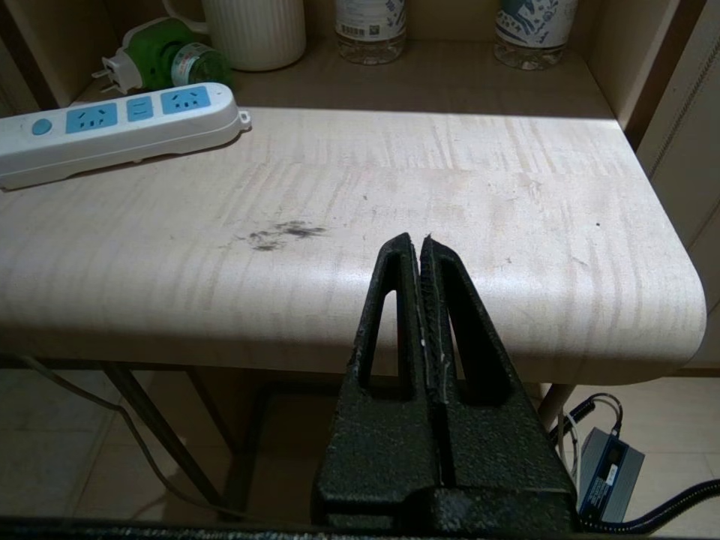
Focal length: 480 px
Query: Compute the norm of the vector from the point at (x=704, y=238) to the point at (x=328, y=151). [centimetres] Return JSON.
Result: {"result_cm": 70.2}
Query: Is the point at (x=43, y=235) less than 60 cm out from the lens? Return JSON.
Result: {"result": true}
Query: Depth to the point at (x=640, y=265), please. [centimetres] Return JSON.
Result: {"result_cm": 29.9}
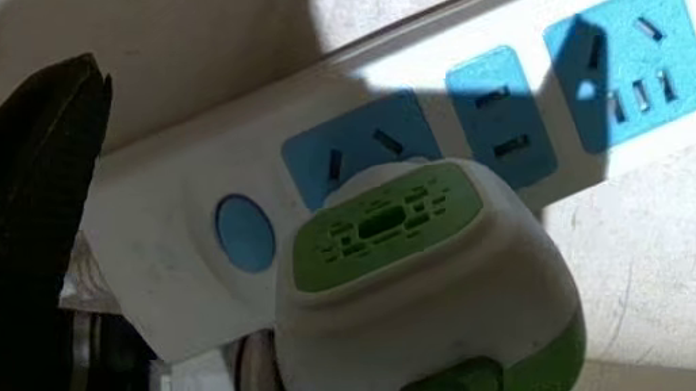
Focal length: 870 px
Query: Compute the norm of the vector from the point at (x=232, y=38) to the point at (x=448, y=50). [centimetres] Return JSON.
Result: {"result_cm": 6.0}
Query: Is the point at (x=102, y=41) less than 17 cm out from the lens? Return JSON.
Result: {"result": false}
Query: Depth to the point at (x=448, y=50), please. [centimetres] Return JSON.
Result: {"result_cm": 20.6}
